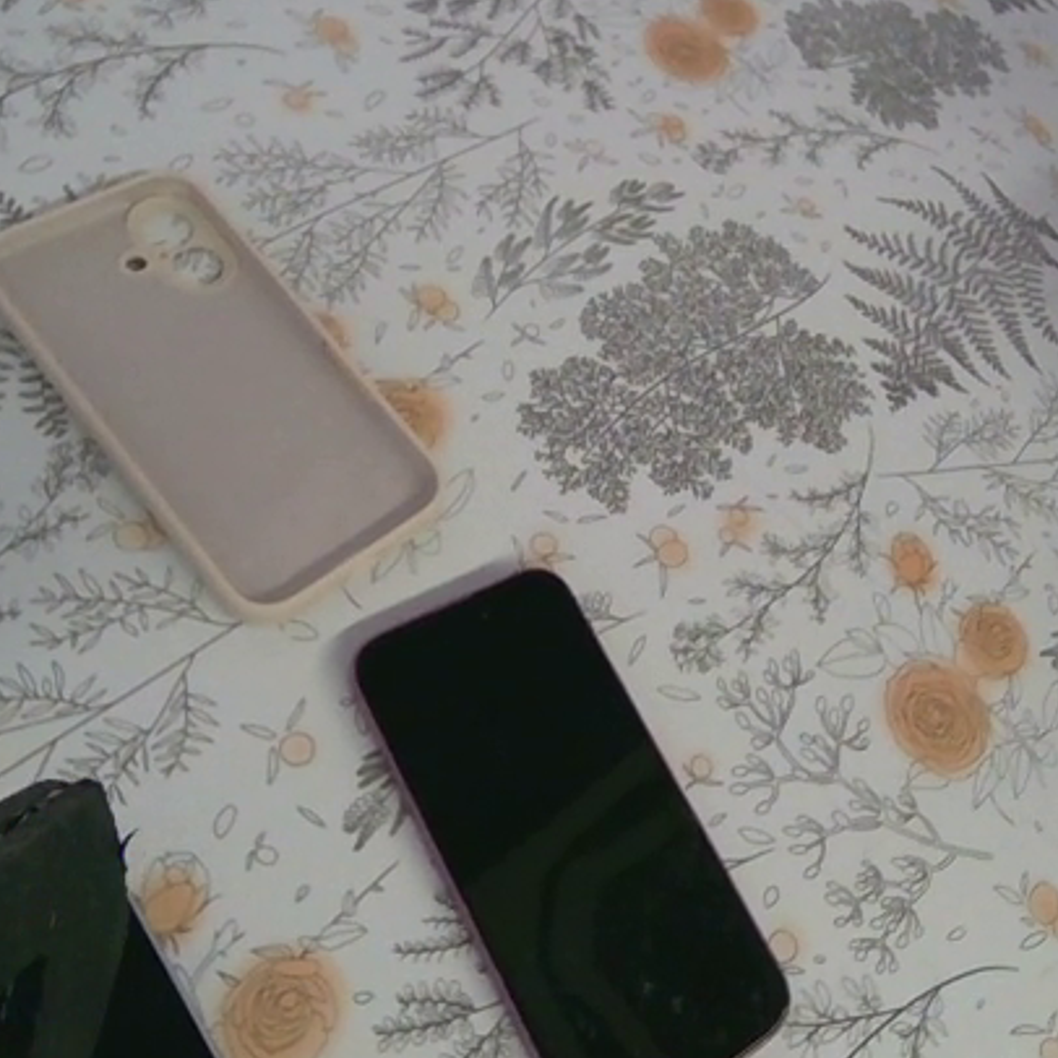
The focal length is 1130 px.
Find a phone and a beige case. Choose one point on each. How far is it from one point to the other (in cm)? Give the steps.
Phone: at (629, 955), depth ≈ 30.2 cm
Beige case: at (282, 478), depth ≈ 34.1 cm
Offset across the image ≈ 16.5 cm
Depth offset = 34.1 - 30.2 = 3.9 cm
Straight-line distance = √(offset across the image² + depth offset²) = √(16.5² + 3.9²) = 17.0 cm
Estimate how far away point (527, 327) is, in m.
0.402
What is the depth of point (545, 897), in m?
0.302
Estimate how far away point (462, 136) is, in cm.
43.7
